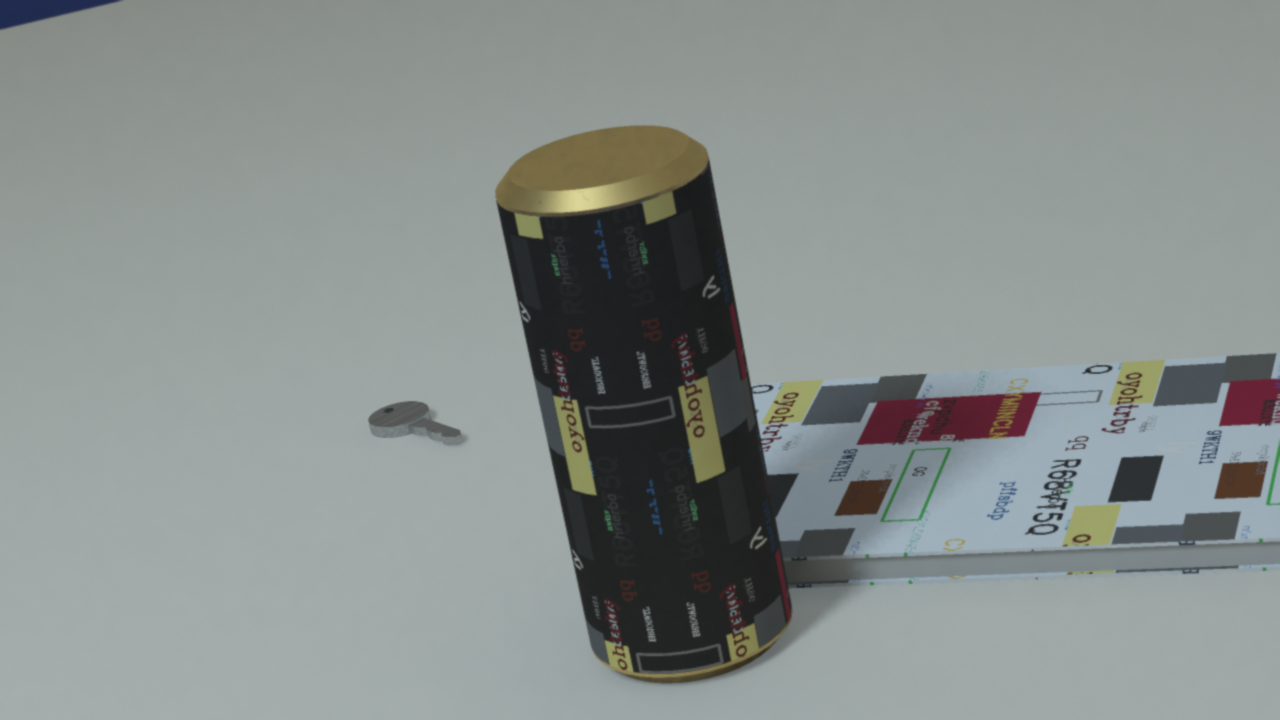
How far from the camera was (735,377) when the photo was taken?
761 mm

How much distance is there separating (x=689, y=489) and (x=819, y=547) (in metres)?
0.072

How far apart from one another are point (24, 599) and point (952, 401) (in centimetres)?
27.7

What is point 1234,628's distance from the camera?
755 mm

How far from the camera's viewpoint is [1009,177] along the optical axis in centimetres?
108.6

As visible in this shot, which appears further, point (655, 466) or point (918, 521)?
point (918, 521)

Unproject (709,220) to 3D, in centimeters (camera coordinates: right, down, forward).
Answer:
(1.7, -3.4, 74.7)

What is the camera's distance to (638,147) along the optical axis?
2.473 ft

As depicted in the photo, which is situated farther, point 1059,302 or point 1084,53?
point 1084,53

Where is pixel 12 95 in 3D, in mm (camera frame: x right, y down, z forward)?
(-294, -124, 1443)

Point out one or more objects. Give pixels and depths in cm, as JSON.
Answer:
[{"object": "key", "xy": [411, 423], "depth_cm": 96.7}]

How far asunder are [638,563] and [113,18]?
854 millimetres

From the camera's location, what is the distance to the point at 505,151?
4.009 feet

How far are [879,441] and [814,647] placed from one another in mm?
104

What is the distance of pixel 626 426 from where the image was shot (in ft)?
2.462

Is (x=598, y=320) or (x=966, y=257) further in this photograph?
(x=966, y=257)

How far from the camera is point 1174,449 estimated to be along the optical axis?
2.734 feet

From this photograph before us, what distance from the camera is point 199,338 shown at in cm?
108.5
